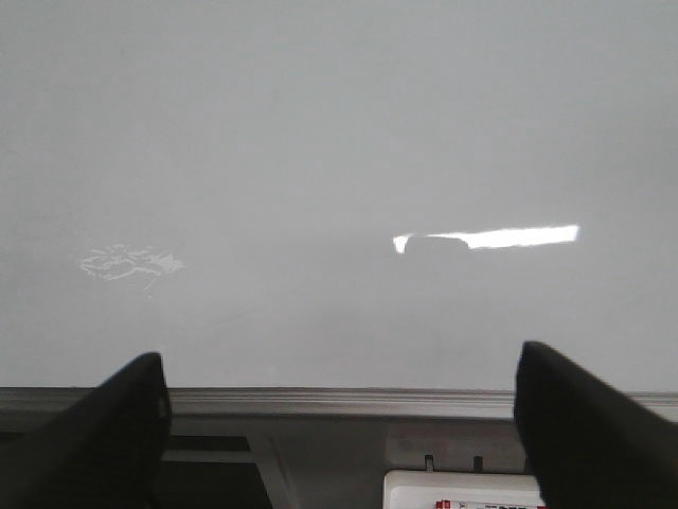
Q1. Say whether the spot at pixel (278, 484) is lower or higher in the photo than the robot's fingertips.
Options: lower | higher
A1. lower

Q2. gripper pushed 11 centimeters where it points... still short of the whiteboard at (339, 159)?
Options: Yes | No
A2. Yes

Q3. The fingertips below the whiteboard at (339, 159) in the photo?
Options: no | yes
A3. yes

